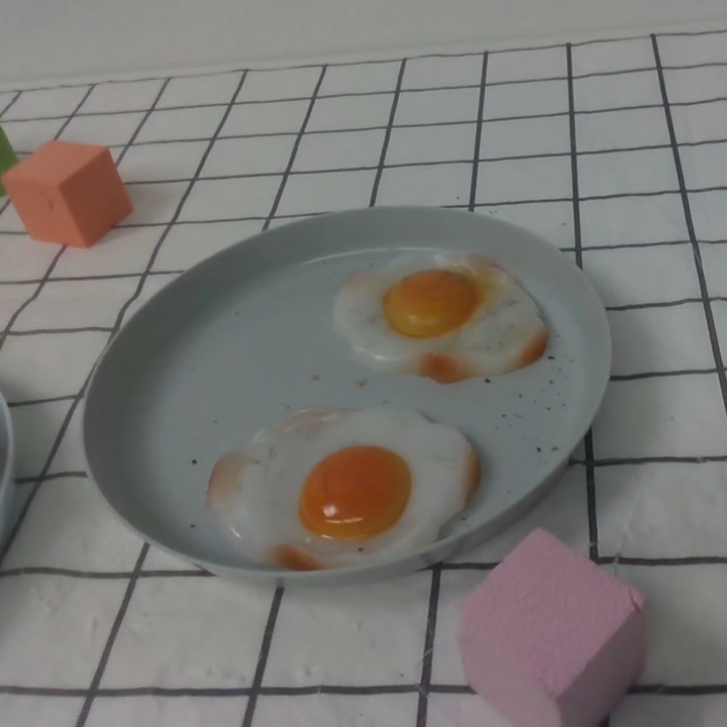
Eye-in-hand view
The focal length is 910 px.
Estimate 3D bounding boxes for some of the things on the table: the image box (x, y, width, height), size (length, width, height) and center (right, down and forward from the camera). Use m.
- gray plate: [83, 208, 528, 378], [0.178, 0.177, 0.016], [-0.003, 0.003, 0.340] m

